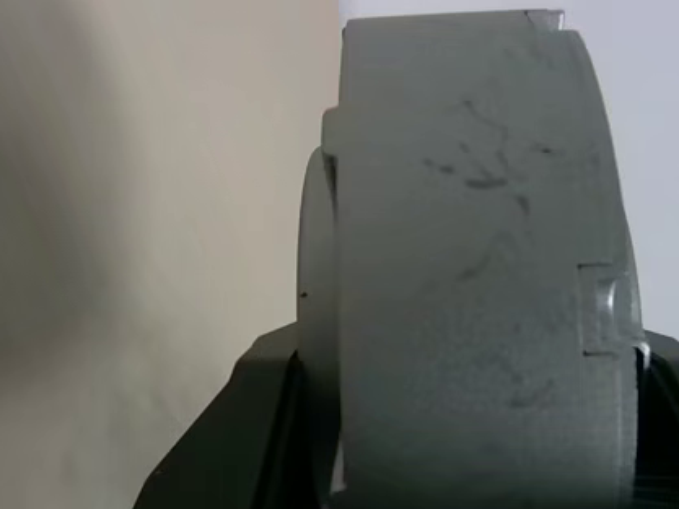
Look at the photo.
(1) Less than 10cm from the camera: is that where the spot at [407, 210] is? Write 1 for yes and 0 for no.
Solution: 1
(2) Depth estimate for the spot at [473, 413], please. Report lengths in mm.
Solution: Looks like 64mm.
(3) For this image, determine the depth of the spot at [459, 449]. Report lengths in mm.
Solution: I'd say 64mm.
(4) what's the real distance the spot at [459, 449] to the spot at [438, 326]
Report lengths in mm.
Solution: Roughly 13mm in a straight line.
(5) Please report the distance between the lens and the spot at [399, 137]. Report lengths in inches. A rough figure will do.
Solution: Estimated at 3in.
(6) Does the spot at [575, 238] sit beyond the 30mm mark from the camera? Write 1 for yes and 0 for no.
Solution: 1
